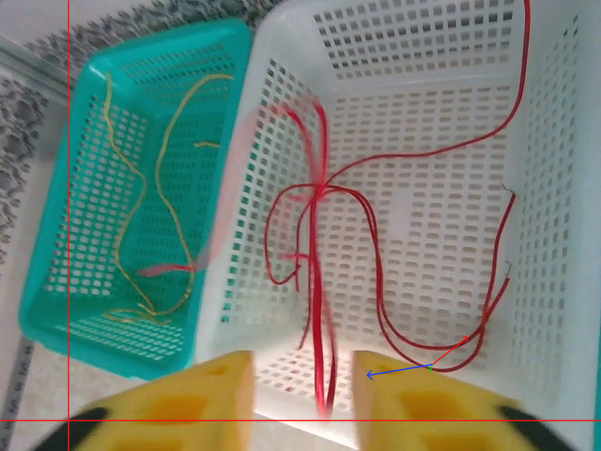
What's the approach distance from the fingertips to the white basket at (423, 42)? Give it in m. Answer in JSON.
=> {"answer_m": 0.304}
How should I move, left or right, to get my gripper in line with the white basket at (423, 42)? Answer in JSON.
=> {"answer": "right"}
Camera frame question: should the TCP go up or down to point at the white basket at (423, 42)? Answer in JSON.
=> {"answer": "up"}
